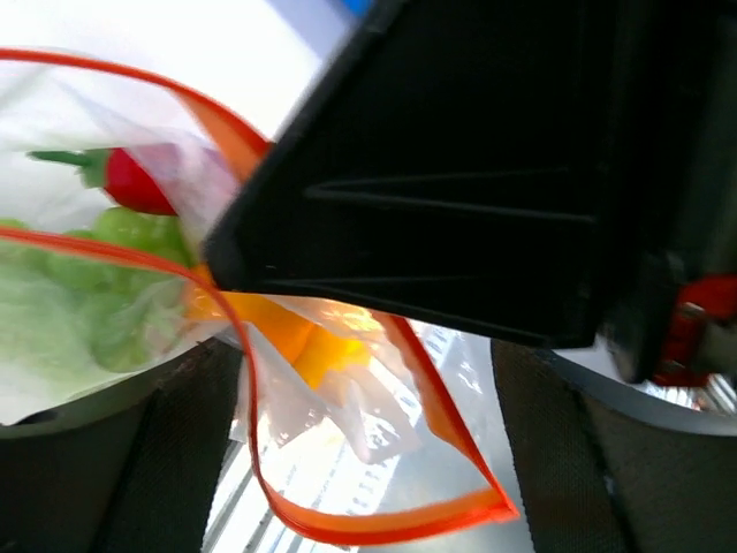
- What's the camera depth reading for the point at (693, 440)? Give it in inches.
- About 2.3 in
- How far from the point at (517, 180) is the point at (324, 118)? Give it in inches.
- About 1.2 in
- For my depth test, please say which of the point at (517, 180) and the point at (253, 485) is the farther object.
- The point at (253, 485)
- Which is farther away in this picture, the point at (457, 346) or the point at (516, 339)?
- The point at (457, 346)
- From the camera, how far is the point at (324, 118)? Give it in inches.
- About 2.6 in
- the depth at the point at (488, 394)? Give it in inches.
- About 17.2 in
- Could you work out the distance between the point at (488, 394) and the point at (693, 440)? Give it in inches.
- About 15.6 in
- What's the length of the vector from the point at (253, 485) to the point at (516, 339)? Give it in inches.
- About 11.5 in
